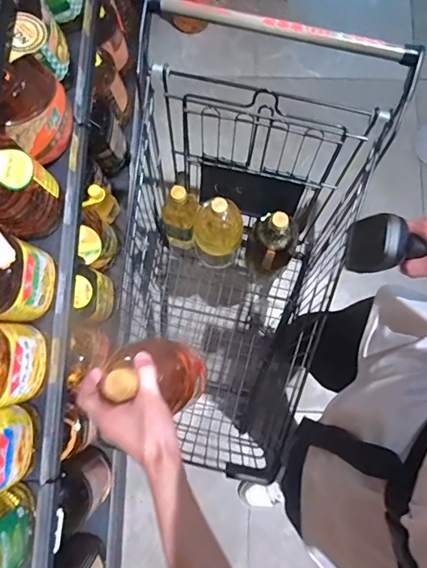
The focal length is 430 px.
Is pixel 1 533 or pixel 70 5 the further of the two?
pixel 70 5

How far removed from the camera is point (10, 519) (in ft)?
2.60

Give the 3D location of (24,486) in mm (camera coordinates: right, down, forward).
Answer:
(-370, 394, 892)

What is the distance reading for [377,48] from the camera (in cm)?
64.9

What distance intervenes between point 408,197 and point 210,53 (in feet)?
2.85

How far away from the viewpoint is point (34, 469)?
3.050 feet

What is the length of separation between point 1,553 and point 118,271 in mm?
737

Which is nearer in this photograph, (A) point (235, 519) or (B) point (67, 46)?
(B) point (67, 46)

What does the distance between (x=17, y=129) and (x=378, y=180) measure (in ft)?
3.78

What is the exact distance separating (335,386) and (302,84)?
3.813ft

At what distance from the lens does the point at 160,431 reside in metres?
0.48

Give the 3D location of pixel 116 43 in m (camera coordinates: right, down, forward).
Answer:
(-0.279, -0.698, 1.209)

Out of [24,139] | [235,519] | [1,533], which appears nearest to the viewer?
[1,533]

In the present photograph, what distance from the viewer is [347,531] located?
1.603ft

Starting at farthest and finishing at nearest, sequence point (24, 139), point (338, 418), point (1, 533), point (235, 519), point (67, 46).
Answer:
point (235, 519)
point (67, 46)
point (24, 139)
point (1, 533)
point (338, 418)

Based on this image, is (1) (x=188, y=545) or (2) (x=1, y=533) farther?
(2) (x=1, y=533)

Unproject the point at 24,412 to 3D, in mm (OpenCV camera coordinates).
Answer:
(-371, 250, 884)

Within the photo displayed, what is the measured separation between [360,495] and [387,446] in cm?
6.3

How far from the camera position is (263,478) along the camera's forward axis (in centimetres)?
74.8

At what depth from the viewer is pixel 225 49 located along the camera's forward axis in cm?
148.4

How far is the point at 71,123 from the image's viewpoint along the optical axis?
965mm

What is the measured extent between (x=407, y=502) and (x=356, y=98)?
1.52 meters

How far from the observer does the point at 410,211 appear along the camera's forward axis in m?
1.51
